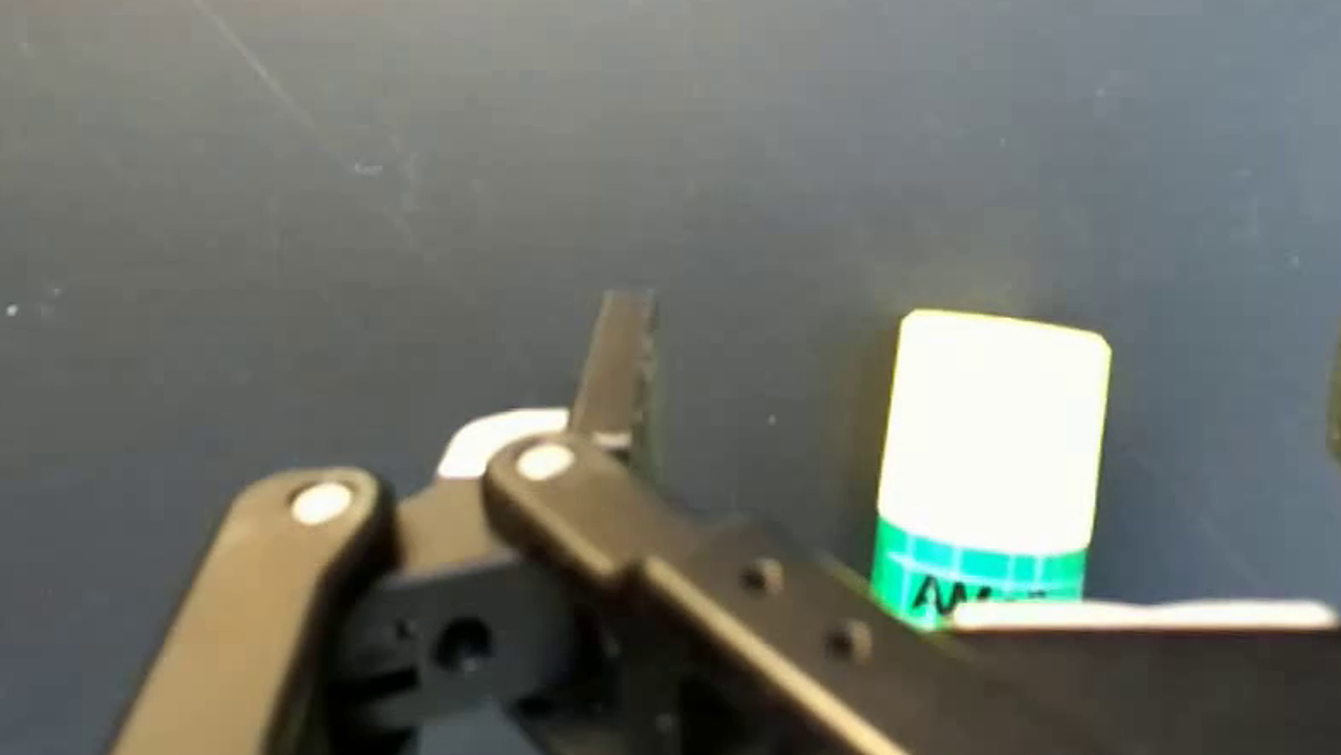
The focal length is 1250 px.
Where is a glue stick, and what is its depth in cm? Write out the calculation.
Pixel: (996, 412)
Endpoints: (882, 463), (1096, 487)
Size in the image = sqrt((1096 - 882)**2 + (487 - 463)**2) = 215 px
True size ~ 3.0 cm
Depth = focal length * true size / size in the image = 1250 * 3.0 / 215 = 17.4 cm
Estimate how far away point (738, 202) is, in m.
0.203
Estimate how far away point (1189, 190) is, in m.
0.205
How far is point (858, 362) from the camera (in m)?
0.203
